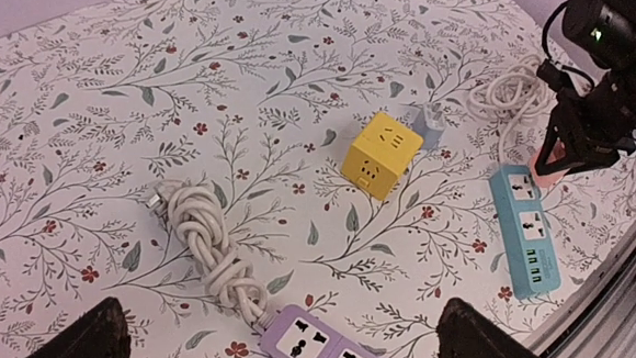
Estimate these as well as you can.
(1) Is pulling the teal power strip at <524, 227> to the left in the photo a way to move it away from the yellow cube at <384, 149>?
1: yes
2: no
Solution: 2
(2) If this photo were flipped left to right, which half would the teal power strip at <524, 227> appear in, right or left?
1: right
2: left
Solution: 2
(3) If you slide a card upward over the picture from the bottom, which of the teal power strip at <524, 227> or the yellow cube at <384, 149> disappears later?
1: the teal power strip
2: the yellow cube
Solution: 2
